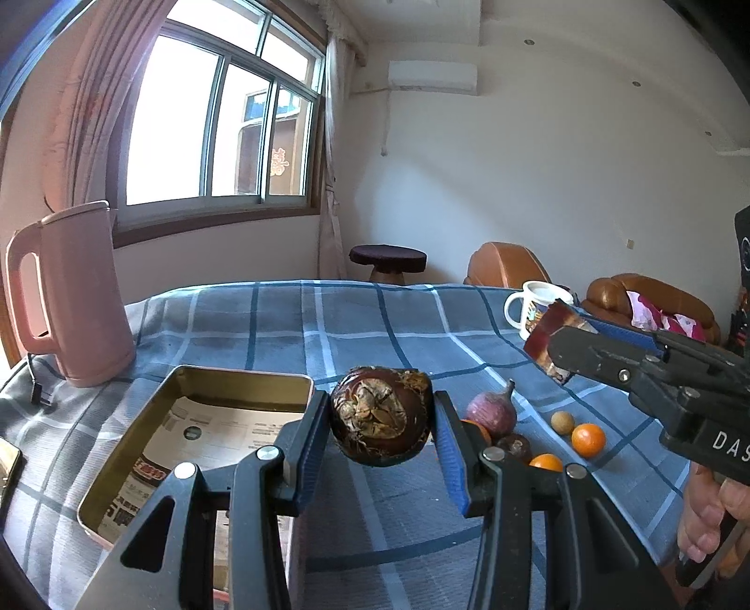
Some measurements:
Suppose the image is mirrored across its vertical midline. Is the small brown fruit at (561, 421) then left or right of centre?
Left.

Looking from the camera, where would a wedge on the dark purple-brown round fruit at (381, 415) stop it from drifting sideways into the small brown fruit at (561, 421), left or right?
Right.

